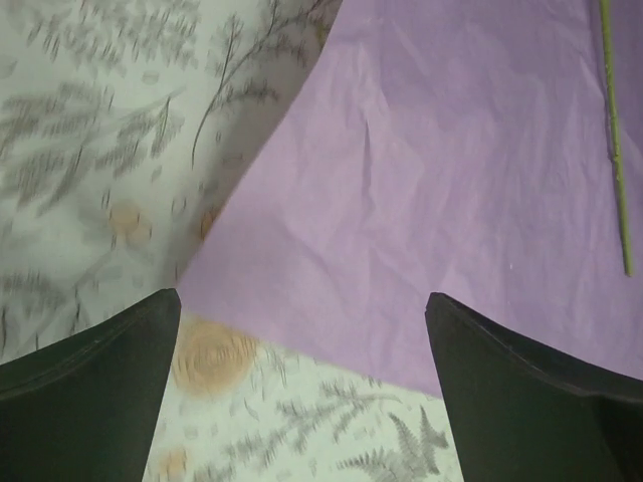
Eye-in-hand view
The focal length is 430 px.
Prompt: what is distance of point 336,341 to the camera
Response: Around 22.7 cm.

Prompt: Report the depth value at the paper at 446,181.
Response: Around 26.2 cm.

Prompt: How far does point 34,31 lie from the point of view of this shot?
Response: Around 14.1 cm.

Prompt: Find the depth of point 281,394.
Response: Around 21.5 cm.

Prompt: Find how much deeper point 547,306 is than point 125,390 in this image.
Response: Around 24.5 cm.

